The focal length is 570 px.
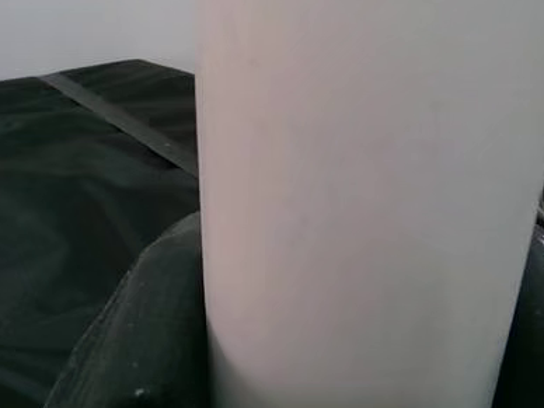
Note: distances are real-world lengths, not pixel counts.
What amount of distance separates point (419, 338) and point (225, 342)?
2.1cm

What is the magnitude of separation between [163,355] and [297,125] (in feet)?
0.089

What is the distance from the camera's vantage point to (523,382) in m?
0.061

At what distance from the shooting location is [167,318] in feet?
0.205

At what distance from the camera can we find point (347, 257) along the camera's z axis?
5.4 cm

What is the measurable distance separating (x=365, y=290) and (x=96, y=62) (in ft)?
1.784

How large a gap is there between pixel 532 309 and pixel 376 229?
2.3 centimetres

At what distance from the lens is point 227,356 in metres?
0.063

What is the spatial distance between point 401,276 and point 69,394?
35 mm

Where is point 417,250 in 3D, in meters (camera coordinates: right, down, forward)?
(0.014, 0.004, 0.054)

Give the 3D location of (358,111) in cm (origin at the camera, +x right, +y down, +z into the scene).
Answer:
(0.8, -0.8, 5.1)

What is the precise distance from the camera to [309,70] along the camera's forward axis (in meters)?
0.051

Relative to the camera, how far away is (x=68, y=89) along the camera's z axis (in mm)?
544

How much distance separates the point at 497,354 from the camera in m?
0.062

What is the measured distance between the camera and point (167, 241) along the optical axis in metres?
0.075

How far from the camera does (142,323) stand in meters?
0.062

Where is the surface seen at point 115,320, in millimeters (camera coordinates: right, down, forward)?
(-17, 13, 64)

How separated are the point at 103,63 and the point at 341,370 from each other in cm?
54.5
